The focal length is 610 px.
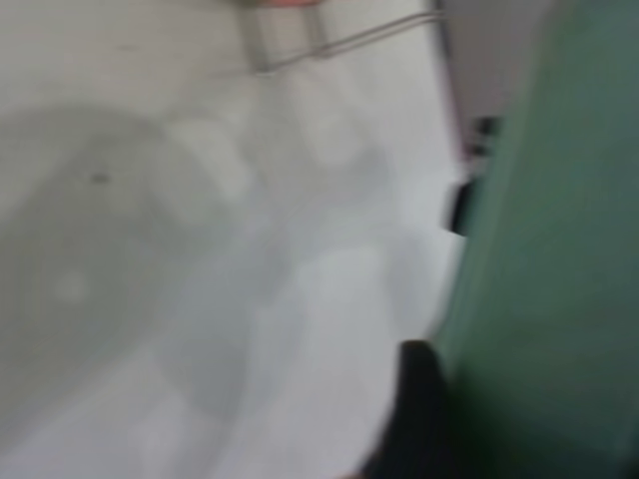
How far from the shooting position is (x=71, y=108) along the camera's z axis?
0.25 m

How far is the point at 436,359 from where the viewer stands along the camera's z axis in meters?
0.12

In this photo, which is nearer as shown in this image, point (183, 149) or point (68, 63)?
point (68, 63)

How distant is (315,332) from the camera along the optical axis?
0.40 meters

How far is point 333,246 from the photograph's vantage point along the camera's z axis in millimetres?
428

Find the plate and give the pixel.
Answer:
[559,250]

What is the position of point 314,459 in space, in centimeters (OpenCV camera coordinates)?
(-0.8, 13.3, 38.5)

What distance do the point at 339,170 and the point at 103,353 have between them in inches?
9.40

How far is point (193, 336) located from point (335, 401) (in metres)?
0.15

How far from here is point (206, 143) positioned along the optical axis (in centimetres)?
31.6

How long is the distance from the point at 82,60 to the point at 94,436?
0.15m

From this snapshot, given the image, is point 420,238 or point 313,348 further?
point 420,238

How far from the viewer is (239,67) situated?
34.4 cm

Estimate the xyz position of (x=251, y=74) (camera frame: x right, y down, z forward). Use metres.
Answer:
(-0.043, -0.100, 0.354)

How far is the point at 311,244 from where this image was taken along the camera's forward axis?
0.40 m

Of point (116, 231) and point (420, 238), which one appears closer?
point (116, 231)

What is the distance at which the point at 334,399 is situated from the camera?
41.4cm

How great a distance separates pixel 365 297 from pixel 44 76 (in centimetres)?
28.7
